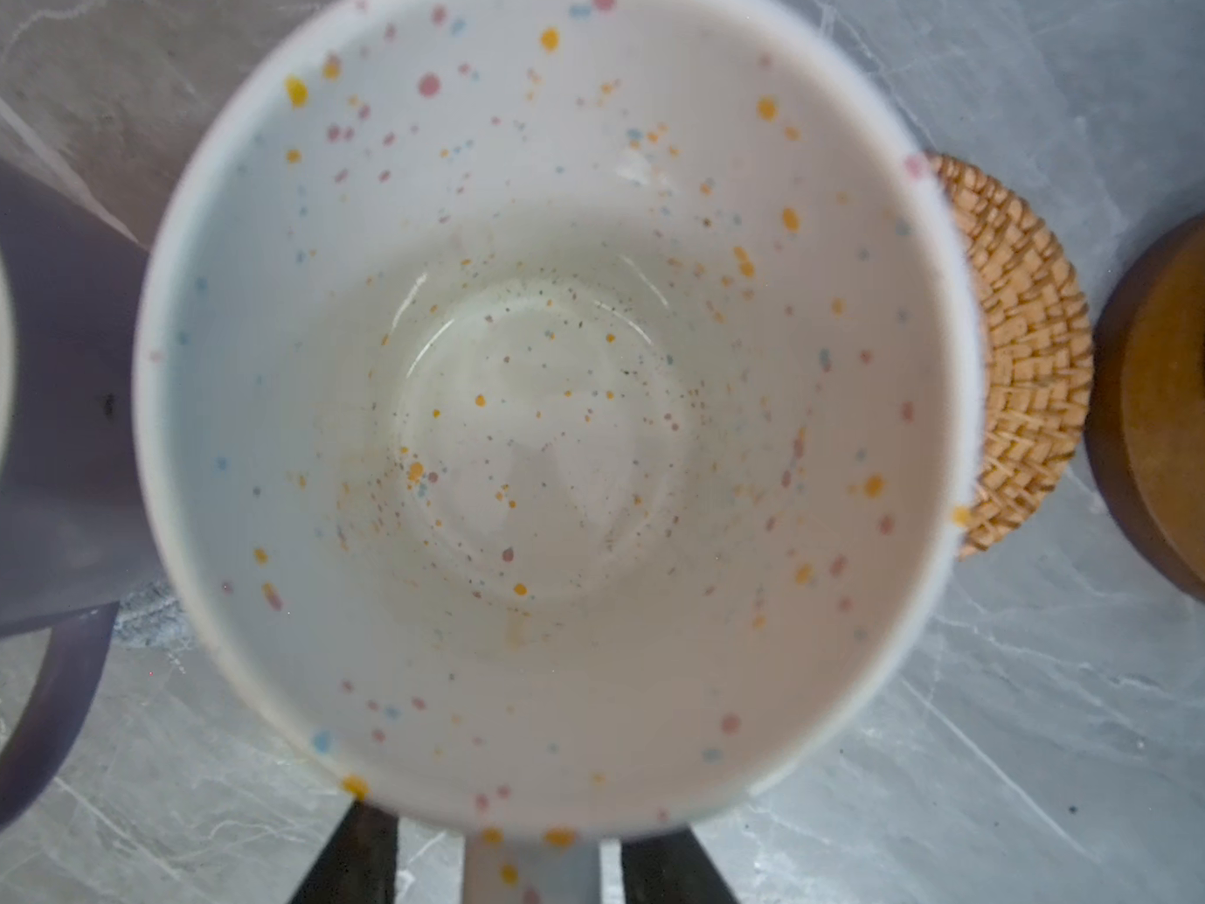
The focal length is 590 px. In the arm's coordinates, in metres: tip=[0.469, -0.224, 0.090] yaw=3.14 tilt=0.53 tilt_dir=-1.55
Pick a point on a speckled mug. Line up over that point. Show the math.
Speckled mug: pixel (547, 390)
Going straight down, the gripper lands at: (515, 800)
Offset right in the picture ~ 0.007 m
Offset up in the picture ~ 0.072 m
Picture right, in the arm's axes = (cos(yaw), sin(yaw)) = (cos(3.14), sin(3.14)) = (-1.000, 0.002)
Picture up, in the arm's axes = (-sin(yaw), cos(yaw)) = (-0.002, -1.000)
Move = offset right * picture right + offset up * picture up = 0.007 * (-1.000, 0.002) + 0.072 * (-0.002, -1.000) = (-0.007, -0.072) m
Goal = tip + move = (0.469, -0.224) + (-0.007, -0.072) = (0.462, -0.296) m
Length of the move = sqrt((-0.007)**2 + (-0.072)**2) = 0.072 m
Lined up before the move (within 0.02 m)? 0.072 >= 0.02, so no
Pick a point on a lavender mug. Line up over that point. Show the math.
Lavender mug: pixel (57, 406)
Going straight down, the gripper lands at: (515, 800)
Offset right in the picture ~ -0.067 m
Offset up in the picture ~ 0.058 m
Picture right, in the arm's axes = (cos(yaw), sin(yaw)) = (cos(3.14), sin(3.14)) = (-1.000, 0.002)
Picture up, in the arm's axes = (-sin(yaw), cos(yaw)) = (-0.002, -1.000)
Move = offset right * picture right + offset up * picture up = -0.067 * (-1.000, 0.002) + 0.058 * (-0.002, -1.000) = (0.067, -0.058) m
Goal = tip + move = (0.469, -0.224) + (0.067, -0.058) = (0.536, -0.282) m
Length of the move = sqrt(0.067**2 + (-0.058)**2) = 0.089 m
Lined up before the move (within 0.02 m)? 0.089 >= 0.02, so no
